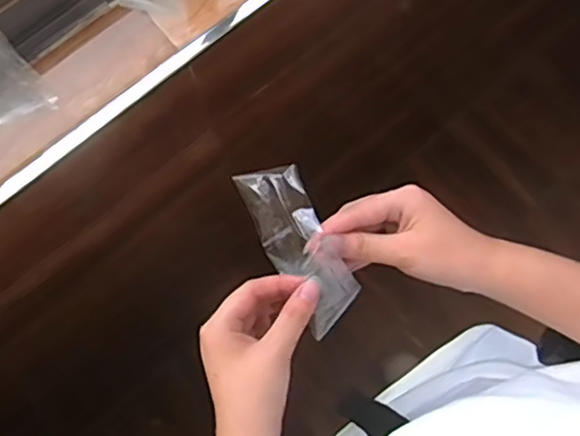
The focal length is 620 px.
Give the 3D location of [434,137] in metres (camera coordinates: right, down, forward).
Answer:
(0.364, -0.202, 1.559)

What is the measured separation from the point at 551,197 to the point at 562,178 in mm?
67

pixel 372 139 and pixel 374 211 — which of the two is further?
pixel 372 139

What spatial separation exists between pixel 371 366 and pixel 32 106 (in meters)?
1.120

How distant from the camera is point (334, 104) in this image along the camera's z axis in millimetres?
1511

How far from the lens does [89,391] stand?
4.585ft

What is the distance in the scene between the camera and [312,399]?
1.375 metres

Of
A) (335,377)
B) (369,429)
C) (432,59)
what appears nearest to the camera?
(369,429)

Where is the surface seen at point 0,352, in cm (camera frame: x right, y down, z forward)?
(-60.0, 27.9, 128.2)

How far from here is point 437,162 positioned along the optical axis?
1.558 metres

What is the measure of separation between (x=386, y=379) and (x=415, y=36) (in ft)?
2.687

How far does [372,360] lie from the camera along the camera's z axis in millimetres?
1423

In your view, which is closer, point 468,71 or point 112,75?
point 112,75

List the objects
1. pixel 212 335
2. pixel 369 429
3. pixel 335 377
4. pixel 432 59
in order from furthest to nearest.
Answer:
pixel 432 59 → pixel 335 377 → pixel 369 429 → pixel 212 335

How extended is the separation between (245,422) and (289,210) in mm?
143

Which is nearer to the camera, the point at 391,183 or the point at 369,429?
the point at 369,429

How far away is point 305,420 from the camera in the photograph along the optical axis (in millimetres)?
1376

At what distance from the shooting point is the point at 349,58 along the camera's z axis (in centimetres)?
148.7

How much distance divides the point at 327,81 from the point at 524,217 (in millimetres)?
595

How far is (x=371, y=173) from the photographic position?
1561 mm

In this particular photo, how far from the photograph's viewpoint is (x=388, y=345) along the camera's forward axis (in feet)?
4.837

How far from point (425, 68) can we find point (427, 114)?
11.3 centimetres

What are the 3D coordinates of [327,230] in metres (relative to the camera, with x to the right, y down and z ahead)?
(0.025, 0.009, 0.422)
